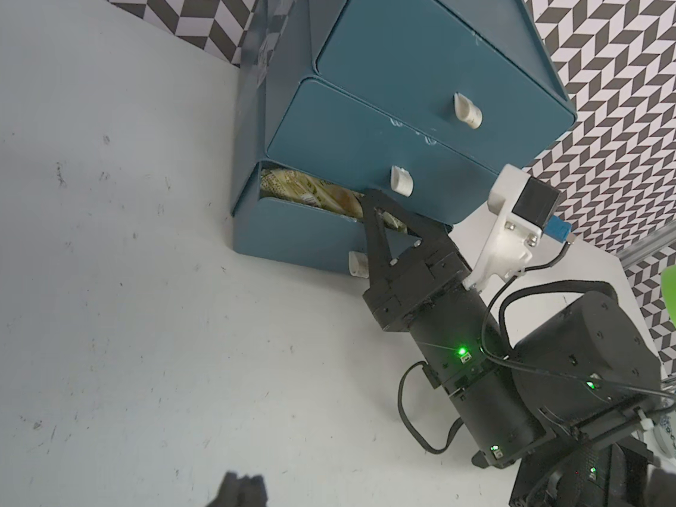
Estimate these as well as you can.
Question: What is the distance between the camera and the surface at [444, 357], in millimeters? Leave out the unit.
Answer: 263

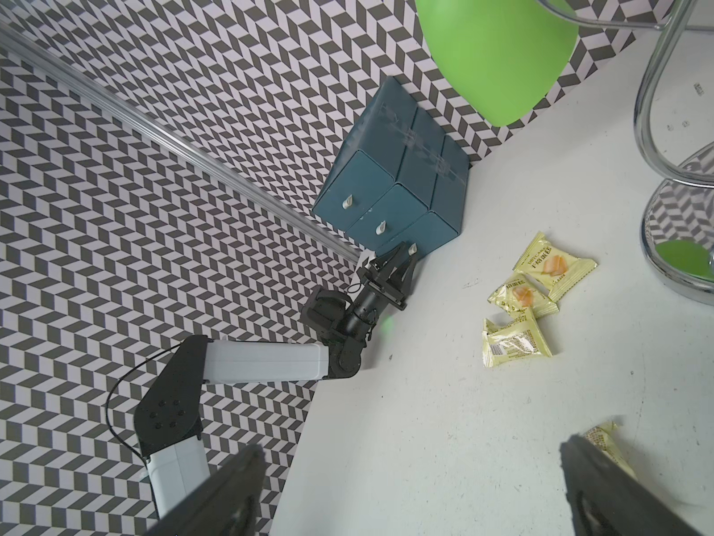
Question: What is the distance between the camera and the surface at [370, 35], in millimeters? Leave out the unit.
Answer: 513

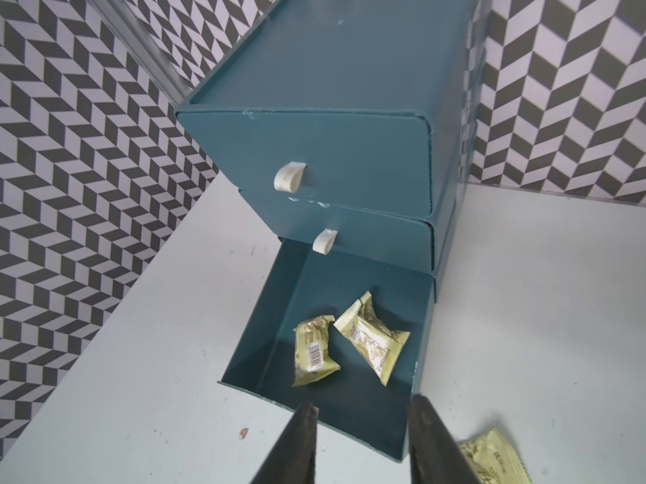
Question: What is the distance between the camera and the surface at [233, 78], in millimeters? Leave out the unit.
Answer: 201

